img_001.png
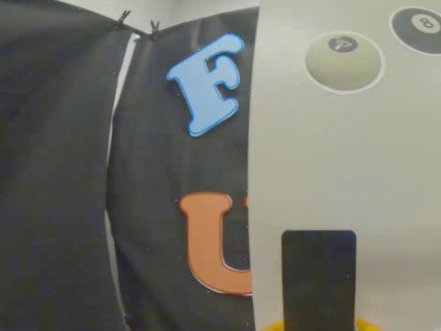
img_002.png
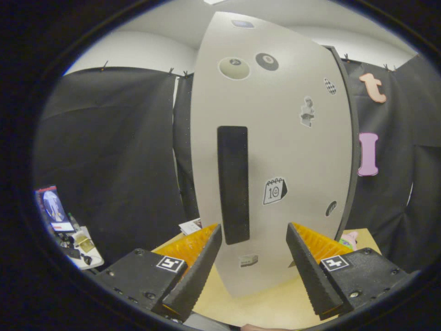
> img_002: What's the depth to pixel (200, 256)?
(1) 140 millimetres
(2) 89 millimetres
2
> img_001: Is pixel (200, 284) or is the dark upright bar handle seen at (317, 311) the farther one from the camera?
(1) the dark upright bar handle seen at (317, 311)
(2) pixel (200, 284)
2
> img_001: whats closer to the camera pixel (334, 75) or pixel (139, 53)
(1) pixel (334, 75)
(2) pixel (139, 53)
1
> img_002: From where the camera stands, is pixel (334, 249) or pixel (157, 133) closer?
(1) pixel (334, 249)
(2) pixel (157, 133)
1
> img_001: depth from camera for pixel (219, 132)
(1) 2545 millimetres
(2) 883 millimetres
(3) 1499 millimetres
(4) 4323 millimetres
2
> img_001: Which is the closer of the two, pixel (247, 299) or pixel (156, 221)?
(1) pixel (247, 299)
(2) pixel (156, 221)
1
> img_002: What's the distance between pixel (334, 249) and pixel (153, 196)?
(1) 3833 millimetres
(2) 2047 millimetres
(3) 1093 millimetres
3
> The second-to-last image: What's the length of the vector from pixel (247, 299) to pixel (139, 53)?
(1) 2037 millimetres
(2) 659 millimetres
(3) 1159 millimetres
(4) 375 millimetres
3
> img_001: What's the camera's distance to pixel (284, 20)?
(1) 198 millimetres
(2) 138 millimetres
1
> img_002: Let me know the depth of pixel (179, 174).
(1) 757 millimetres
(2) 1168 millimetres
2
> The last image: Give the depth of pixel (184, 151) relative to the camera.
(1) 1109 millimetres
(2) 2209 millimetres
1
